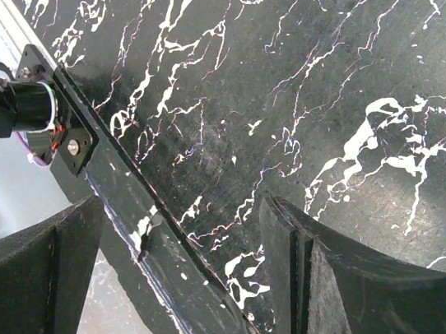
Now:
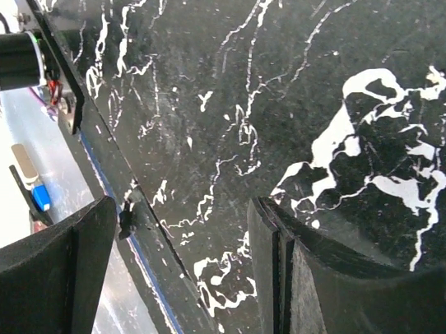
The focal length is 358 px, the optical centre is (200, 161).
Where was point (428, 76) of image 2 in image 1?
[415, 100]
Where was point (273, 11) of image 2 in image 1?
[317, 69]
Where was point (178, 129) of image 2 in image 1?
[222, 151]
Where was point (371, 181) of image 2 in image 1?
[385, 161]
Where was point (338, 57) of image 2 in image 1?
[362, 93]
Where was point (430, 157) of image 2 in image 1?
[420, 141]
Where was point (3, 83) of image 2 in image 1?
[17, 125]
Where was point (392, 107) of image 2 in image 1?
[396, 117]
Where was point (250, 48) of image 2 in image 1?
[298, 90]
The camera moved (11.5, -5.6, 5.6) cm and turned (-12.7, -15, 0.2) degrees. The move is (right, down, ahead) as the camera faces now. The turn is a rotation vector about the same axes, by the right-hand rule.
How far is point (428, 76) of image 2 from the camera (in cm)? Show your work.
Match in image 1: (415, 100)
Lens distortion: small
Corrected for the turn = (415, 100) rotated by (12.7, 15, -0.2) degrees = (596, -15)
Parallax in x = 596 - 428 = 168 px
Pixels from centre = 596 - 200 = 396 px
Depth = (focal length * move right - pixels from centre * move ahead) / parallax = (358 * 11.5 - 396 * 5.6) / 168 = (4117 - 2217.6) / 168 = 1899.4 / 168 = 11.3 cm
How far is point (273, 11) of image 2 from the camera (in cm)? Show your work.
Match in image 1: (317, 69)
Lens distortion: small
Corrected for the turn = (317, 69) rotated by (12.7, 15, -0.2) degrees = (452, -44)
Parallax in x = 452 - 273 = 179 px
Pixels from centre = 452 - 200 = 252 px
Depth = (focal length * move right - pixels from centre * move ahead) / parallax = (358 * 11.5 - 252 * 5.6) / 179 = (4117 - 1411.2) / 179 = 2705.8 / 179 = 15.1 cm
